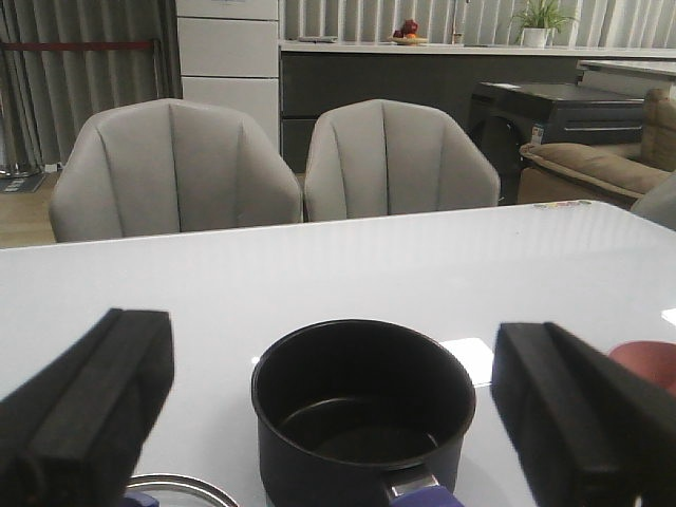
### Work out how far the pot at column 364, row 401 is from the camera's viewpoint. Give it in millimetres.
Somewhere near 491 millimeters.

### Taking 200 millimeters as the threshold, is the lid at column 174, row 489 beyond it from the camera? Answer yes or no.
yes

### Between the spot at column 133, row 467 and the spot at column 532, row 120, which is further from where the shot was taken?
The spot at column 532, row 120, I'd say.

